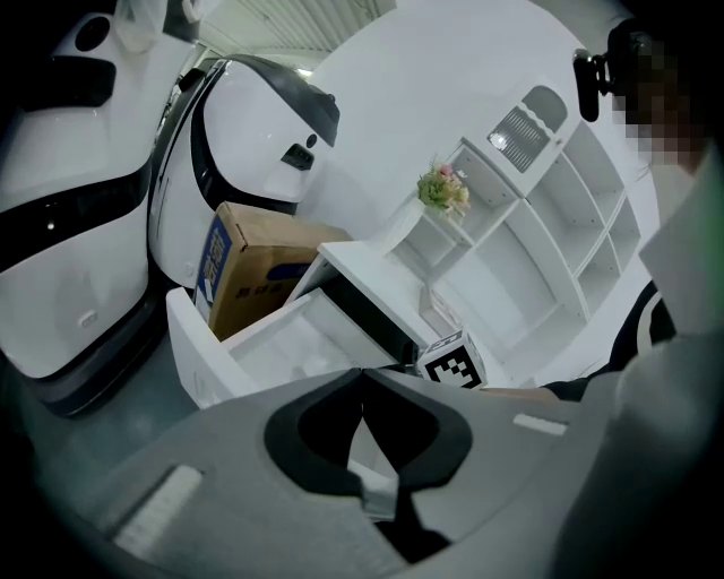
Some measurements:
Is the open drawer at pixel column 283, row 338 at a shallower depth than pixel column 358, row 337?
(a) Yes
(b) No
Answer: a
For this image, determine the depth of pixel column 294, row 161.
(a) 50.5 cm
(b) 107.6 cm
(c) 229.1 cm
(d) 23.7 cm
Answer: a
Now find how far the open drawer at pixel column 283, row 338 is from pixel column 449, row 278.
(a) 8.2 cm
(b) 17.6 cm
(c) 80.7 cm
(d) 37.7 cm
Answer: c
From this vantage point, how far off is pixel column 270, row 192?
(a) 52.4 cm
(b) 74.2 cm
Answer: a
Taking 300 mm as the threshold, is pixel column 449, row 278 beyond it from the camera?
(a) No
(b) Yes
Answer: b
